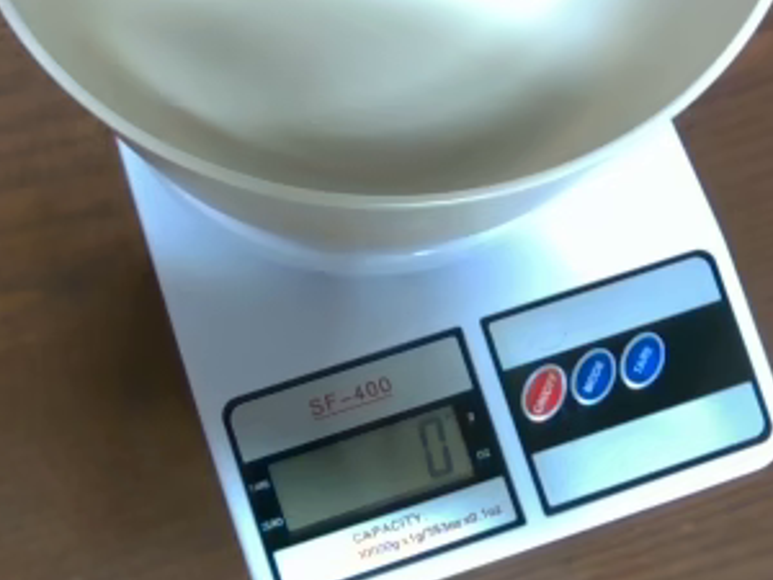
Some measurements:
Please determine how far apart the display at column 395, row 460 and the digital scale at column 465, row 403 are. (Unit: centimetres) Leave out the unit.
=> 2.4
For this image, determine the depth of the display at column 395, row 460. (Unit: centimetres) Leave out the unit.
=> 22.2
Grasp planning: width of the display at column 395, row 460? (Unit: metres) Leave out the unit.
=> 0.019
